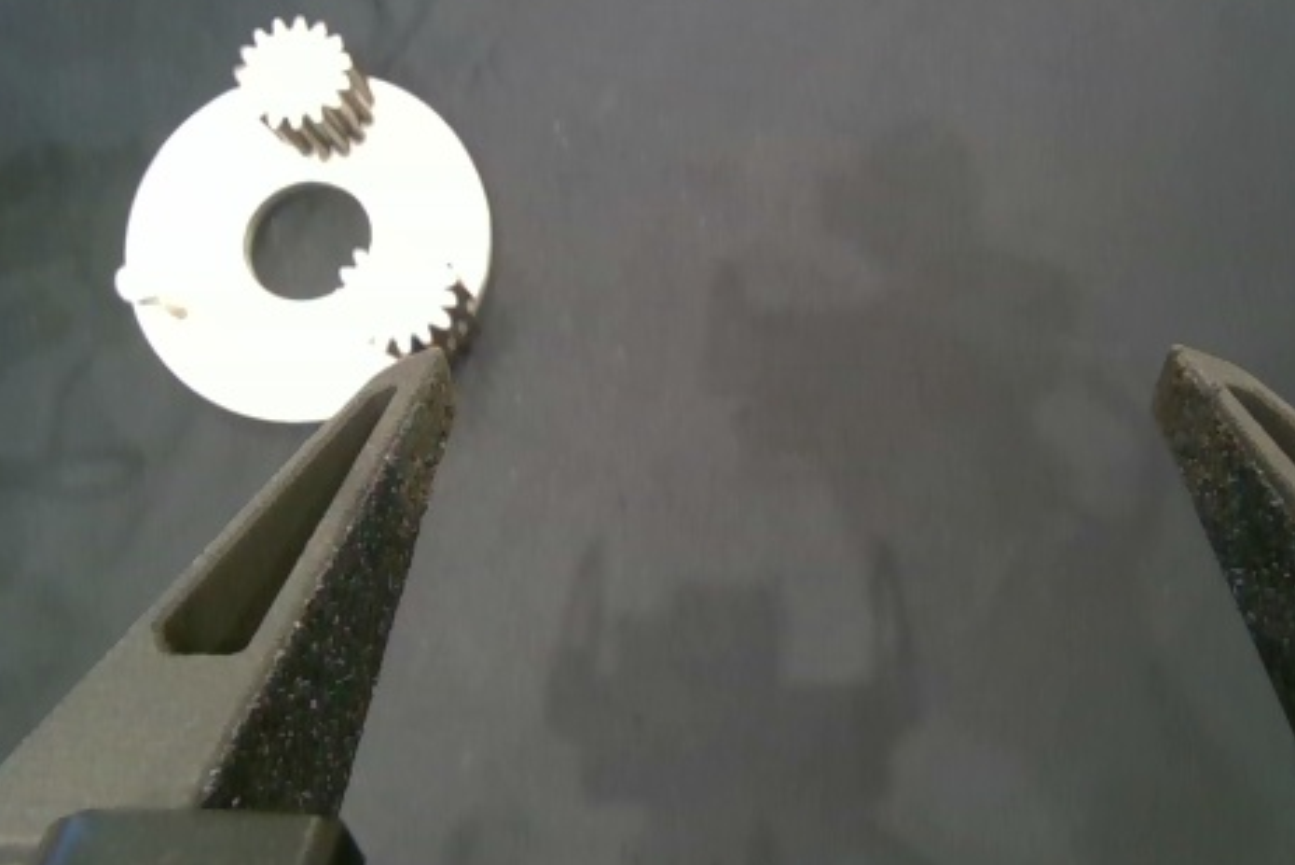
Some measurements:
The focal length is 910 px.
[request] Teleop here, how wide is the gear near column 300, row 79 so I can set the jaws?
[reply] 4 cm.
